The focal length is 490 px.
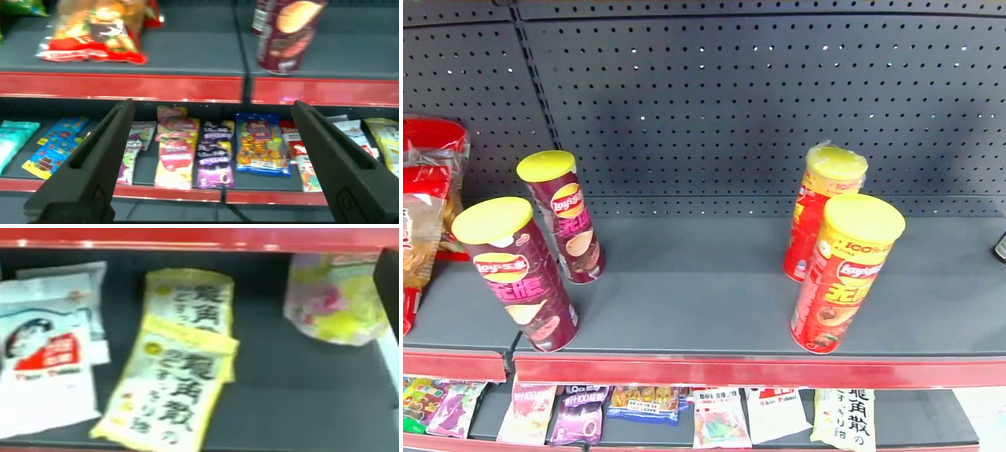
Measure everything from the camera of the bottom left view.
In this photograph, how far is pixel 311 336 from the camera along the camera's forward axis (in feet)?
2.38

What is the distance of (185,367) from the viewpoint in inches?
26.10

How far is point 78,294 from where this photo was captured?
27.04 inches

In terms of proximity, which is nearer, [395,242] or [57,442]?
[395,242]

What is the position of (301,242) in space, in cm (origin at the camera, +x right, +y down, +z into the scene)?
(6.0, -5.9, 30.1)

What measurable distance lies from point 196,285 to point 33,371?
26.9 centimetres

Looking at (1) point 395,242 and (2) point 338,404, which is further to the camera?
(2) point 338,404

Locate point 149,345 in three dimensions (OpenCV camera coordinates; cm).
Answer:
(-6.9, 0.7, 68.2)

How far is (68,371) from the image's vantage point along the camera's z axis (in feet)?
2.09

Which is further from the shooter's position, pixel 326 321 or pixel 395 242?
pixel 326 321

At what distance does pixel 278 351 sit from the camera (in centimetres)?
71.7

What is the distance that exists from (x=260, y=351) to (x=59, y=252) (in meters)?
0.34

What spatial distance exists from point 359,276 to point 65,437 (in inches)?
16.92

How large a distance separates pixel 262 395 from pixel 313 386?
0.233ft

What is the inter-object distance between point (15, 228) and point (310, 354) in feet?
1.68

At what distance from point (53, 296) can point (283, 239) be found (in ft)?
1.51

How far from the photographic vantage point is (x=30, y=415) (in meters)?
0.62

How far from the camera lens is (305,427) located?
0.66 m

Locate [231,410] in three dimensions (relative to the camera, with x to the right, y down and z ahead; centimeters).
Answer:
(3.8, 8.9, 65.9)

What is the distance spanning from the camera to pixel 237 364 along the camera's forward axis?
27.46 inches

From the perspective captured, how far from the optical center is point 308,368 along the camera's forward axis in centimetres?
70.6
